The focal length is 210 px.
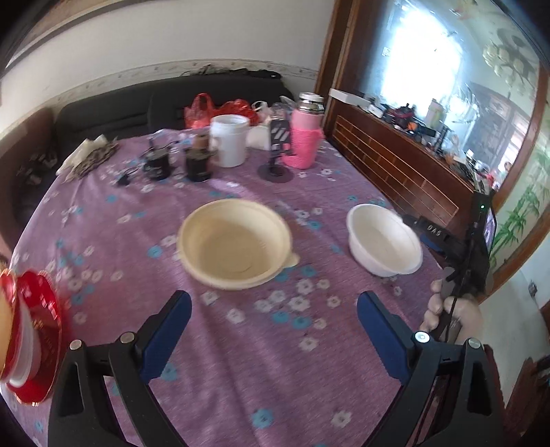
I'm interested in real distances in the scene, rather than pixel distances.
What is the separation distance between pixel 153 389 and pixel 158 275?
0.506 feet

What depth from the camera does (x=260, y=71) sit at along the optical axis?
4.239ft

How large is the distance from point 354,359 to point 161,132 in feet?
2.43

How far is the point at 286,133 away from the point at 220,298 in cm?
35.7

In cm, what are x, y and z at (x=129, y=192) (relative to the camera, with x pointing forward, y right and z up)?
(36.1, -30.4, 8.3)

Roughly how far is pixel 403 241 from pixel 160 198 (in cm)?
47.0

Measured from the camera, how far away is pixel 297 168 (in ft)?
1.66

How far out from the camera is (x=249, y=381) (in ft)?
0.61

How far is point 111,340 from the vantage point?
6.90 inches

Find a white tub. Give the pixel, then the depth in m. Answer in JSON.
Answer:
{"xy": [229, 140], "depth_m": 0.416}

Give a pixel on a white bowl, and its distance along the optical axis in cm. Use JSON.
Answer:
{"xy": [381, 240], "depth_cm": 37.5}

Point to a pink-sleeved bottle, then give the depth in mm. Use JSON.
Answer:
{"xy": [306, 137], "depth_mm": 441}

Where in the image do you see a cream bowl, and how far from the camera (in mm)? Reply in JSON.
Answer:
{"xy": [234, 247], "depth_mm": 312}

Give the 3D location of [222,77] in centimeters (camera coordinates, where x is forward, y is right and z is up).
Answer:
(115.2, -36.4, 107.1)

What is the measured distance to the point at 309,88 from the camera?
159.3 centimetres

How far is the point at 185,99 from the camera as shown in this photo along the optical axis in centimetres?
110.8

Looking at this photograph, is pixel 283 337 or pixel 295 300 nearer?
pixel 283 337

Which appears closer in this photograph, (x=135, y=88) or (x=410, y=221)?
(x=410, y=221)

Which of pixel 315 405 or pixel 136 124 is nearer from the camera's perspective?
pixel 315 405

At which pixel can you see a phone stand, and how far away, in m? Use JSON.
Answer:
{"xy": [276, 151], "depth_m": 0.432}

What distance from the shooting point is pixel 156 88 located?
3.289 ft

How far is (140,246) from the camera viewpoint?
281 mm
